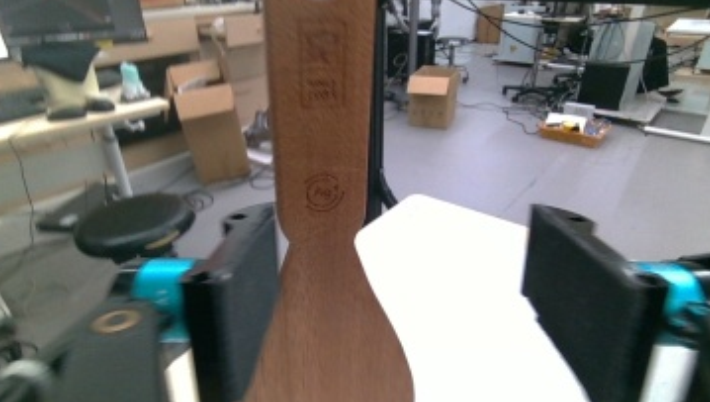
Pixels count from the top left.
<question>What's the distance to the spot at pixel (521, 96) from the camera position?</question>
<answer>12.4 ft</answer>
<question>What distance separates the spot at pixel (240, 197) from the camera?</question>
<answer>7.4 ft</answer>
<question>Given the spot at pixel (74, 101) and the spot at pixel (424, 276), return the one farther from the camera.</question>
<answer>the spot at pixel (74, 101)</answer>
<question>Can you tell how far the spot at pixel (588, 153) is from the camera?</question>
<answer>9.0 ft</answer>
